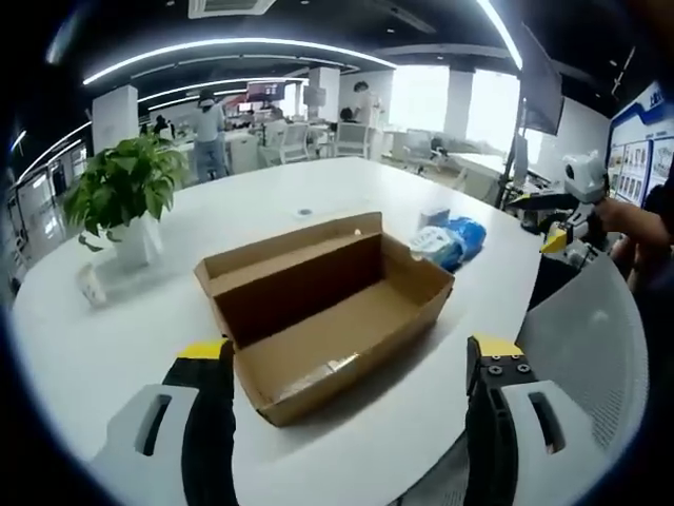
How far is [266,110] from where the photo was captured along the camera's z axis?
9.328 feet

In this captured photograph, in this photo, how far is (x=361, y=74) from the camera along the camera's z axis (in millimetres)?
5133

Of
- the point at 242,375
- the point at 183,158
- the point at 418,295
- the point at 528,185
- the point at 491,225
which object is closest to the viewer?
the point at 242,375

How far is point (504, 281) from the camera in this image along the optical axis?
415 mm

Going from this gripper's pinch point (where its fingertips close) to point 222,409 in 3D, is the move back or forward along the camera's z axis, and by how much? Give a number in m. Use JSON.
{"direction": "back", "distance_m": 0.063}

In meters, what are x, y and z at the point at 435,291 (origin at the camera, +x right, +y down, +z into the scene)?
(0.138, 0.071, 0.320)

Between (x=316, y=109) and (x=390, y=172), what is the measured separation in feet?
10.777

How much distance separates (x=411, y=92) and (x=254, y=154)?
4293mm

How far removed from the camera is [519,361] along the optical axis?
0.222 feet

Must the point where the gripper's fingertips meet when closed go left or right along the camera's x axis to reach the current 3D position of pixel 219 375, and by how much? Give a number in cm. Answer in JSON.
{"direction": "left", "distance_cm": 4.9}

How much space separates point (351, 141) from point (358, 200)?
2662 mm

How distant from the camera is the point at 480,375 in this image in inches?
2.66

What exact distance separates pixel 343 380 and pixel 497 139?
534.3 cm

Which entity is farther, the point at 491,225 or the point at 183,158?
the point at 491,225

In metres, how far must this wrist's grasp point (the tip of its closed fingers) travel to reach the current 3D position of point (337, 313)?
0.222

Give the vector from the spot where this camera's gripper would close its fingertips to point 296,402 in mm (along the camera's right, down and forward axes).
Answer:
(-43, 95, 42)

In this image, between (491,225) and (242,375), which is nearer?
(242,375)

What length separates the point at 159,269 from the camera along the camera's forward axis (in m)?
0.378

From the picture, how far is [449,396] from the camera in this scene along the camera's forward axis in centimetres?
22.1

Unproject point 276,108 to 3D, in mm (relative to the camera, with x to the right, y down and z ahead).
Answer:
(-1049, -2068, 2794)

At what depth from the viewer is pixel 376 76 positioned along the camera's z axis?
4.907 m

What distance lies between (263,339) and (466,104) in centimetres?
565.4

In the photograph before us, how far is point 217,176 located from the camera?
2.411 metres

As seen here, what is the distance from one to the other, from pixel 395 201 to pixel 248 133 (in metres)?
3.114

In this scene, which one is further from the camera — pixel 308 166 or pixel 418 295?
pixel 308 166

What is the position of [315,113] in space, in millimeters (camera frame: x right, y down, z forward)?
(-572, -2467, 3637)

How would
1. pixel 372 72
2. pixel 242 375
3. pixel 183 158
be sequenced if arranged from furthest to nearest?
pixel 372 72
pixel 183 158
pixel 242 375
